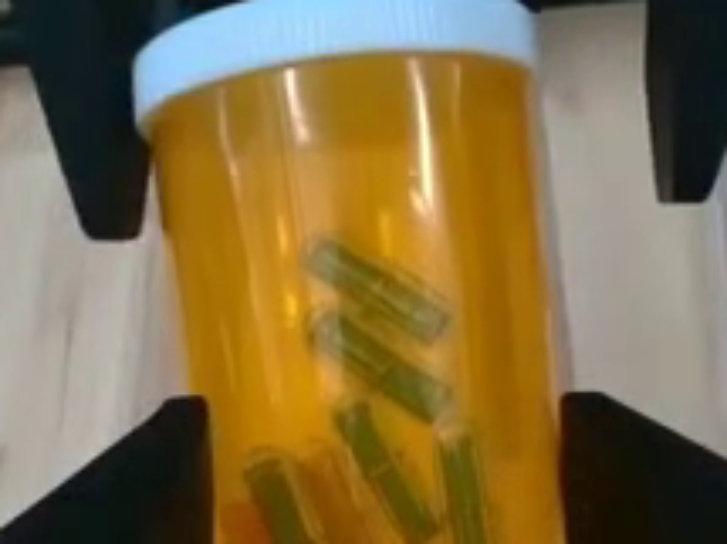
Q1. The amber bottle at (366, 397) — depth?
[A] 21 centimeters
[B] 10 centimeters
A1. [B] 10 centimeters

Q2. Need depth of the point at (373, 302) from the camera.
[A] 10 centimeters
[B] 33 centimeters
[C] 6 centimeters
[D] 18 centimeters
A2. [A] 10 centimeters

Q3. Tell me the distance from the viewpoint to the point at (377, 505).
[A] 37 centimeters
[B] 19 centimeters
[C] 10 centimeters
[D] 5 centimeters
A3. [C] 10 centimeters

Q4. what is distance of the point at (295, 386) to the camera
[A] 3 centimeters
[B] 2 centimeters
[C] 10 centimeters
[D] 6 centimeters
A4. [C] 10 centimeters

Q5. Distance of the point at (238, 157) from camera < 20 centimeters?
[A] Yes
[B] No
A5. [A] Yes

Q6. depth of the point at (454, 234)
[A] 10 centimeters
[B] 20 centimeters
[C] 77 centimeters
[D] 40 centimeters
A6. [A] 10 centimeters

